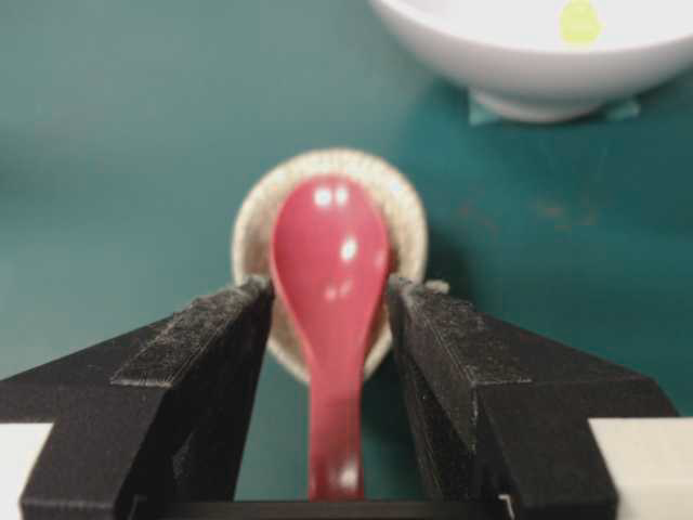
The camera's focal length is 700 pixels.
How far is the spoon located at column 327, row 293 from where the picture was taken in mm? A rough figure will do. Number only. 224
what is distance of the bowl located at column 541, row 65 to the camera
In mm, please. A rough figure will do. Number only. 215
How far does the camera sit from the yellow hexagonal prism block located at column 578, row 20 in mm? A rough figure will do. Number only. 286
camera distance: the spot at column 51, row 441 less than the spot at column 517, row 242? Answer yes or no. yes
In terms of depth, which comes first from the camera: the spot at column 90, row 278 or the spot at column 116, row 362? spot at column 116, row 362
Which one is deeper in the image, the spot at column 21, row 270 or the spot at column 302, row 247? spot at column 21, row 270
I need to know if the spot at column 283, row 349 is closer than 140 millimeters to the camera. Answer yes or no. no
